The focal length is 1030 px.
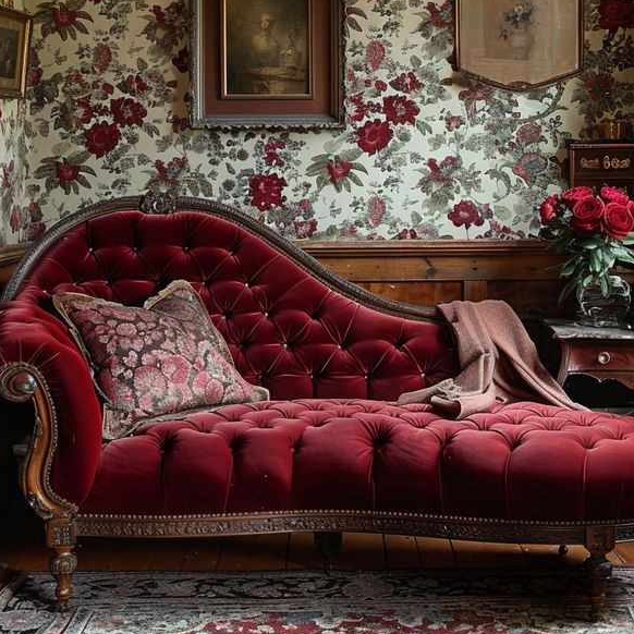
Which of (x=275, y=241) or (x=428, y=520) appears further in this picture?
(x=275, y=241)

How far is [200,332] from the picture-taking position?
3488 mm

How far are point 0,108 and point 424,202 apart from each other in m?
1.64

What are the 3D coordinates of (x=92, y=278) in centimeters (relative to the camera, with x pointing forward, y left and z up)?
(371, 81, 14)

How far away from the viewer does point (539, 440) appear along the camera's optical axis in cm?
291

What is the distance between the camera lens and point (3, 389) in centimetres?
285

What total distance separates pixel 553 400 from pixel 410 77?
1.42m

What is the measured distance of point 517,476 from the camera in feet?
9.28

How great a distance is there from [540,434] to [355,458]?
21.2 inches

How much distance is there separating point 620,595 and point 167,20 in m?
2.66

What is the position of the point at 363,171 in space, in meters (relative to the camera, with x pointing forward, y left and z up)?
(4.08, -0.18, 0.58)

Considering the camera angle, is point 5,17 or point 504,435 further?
point 5,17

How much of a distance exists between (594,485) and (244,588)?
1.07 m

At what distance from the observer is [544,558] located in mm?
3348

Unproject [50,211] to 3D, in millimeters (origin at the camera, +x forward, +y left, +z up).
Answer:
(4119, 1059, 418)

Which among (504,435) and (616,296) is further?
(616,296)

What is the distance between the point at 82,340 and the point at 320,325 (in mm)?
895

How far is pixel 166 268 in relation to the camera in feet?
12.3

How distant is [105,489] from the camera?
296 centimetres

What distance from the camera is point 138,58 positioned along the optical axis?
4050mm

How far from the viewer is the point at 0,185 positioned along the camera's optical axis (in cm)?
380
